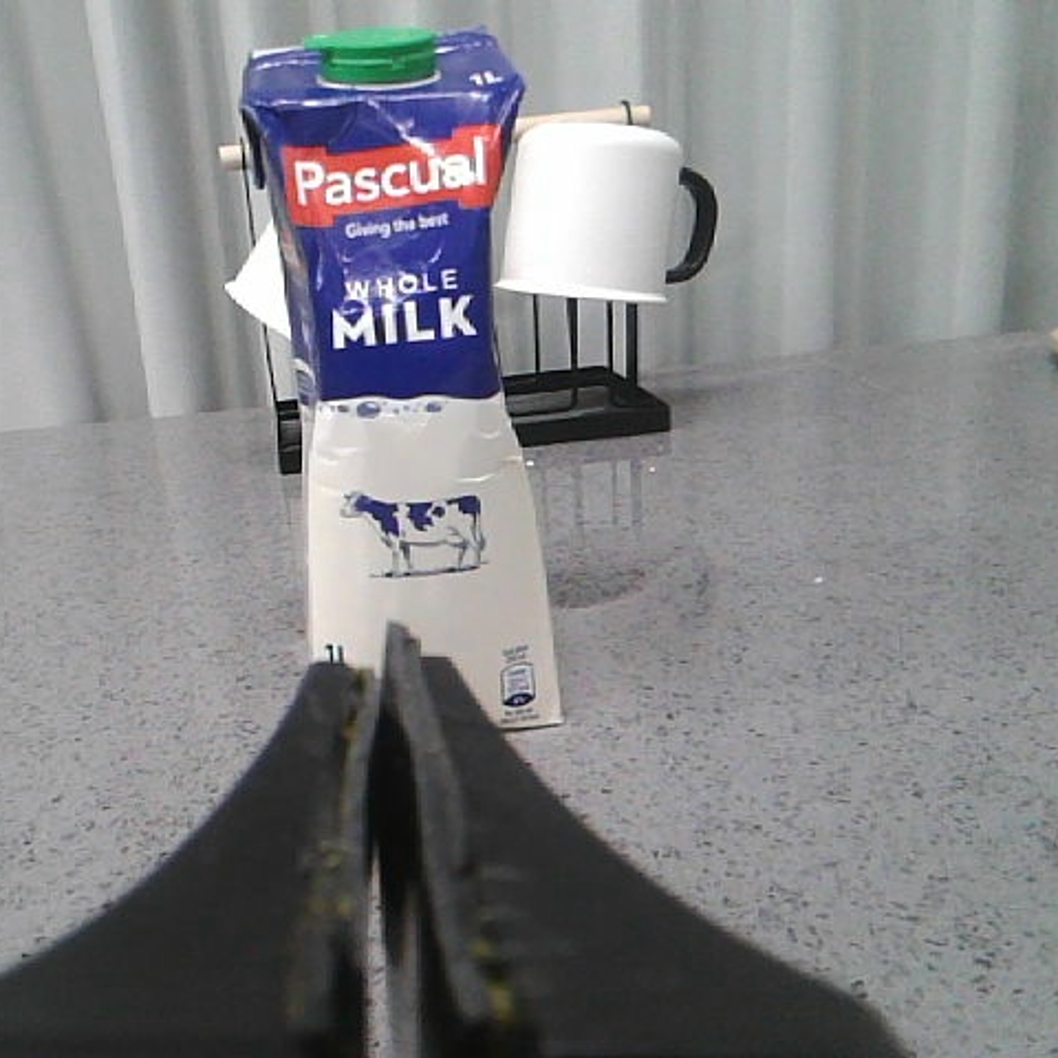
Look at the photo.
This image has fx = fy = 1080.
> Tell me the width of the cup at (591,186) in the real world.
0.084 m
